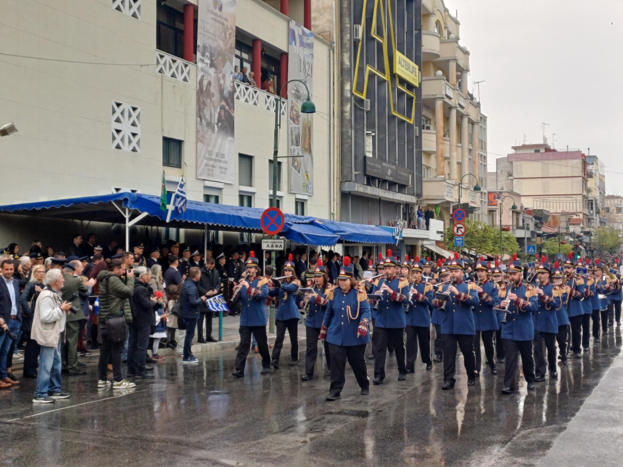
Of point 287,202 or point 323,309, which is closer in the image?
point 323,309

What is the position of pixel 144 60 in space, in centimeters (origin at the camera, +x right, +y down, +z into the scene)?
(-508, -528, 2222)

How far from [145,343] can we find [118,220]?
31.3ft

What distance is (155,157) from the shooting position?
73.9ft

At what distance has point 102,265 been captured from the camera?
46.9 feet

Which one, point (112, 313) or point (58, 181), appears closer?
point (112, 313)

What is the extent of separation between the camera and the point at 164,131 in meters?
23.0

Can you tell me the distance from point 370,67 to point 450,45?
17.3 meters

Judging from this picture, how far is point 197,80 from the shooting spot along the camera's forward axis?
2452 centimetres

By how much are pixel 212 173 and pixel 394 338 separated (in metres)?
14.2

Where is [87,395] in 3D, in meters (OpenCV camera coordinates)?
(-3.24, 2.34, 10.52)

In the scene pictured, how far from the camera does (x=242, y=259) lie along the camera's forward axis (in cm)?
2284

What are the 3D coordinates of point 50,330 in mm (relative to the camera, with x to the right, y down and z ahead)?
(-3638, 1345, 10148)

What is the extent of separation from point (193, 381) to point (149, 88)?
13027 millimetres

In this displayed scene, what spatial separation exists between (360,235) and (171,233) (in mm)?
7738

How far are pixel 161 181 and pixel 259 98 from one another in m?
7.21

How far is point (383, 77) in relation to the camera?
1587 inches

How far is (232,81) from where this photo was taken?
26.4 meters

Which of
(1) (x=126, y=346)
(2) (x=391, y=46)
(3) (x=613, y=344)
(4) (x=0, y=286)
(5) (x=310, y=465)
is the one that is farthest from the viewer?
(2) (x=391, y=46)

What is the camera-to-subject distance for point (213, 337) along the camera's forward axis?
56.2 ft

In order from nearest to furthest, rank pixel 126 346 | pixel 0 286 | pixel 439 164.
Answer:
pixel 0 286, pixel 126 346, pixel 439 164

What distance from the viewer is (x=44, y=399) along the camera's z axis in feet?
32.6

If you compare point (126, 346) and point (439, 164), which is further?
point (439, 164)
